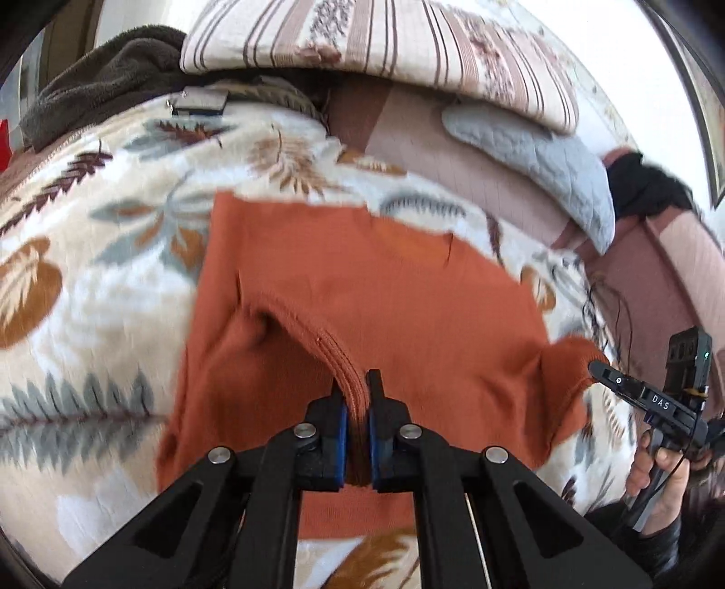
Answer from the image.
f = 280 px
the orange knit sweater at (385, 290) ↔ the grey quilted cushion at (543, 158) distance: 19 inches.
pixel (258, 381) ↔ pixel (168, 149) distance: 13 inches.
pixel (242, 258) ↔ pixel (183, 197) distance: 5 inches.
pixel (480, 267) ↔ pixel (142, 213) distance: 17 inches.
